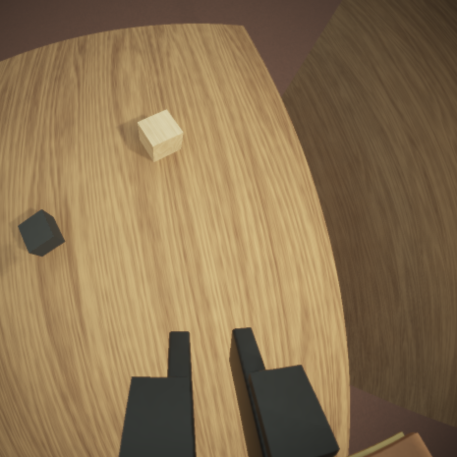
[INFO] closer object to fingertips the spot at (x=251, y=154) vs the cube near (x=160, y=135): the cube near (x=160, y=135)
[INFO] tool tip to the cube near (x=40, y=233): 29.6 centimetres
[INFO] the spot at (x=252, y=306) depth along approach from the gripper tips: 22.0 centimetres
[INFO] the spot at (x=252, y=306) side relative to gripper (left/right): right
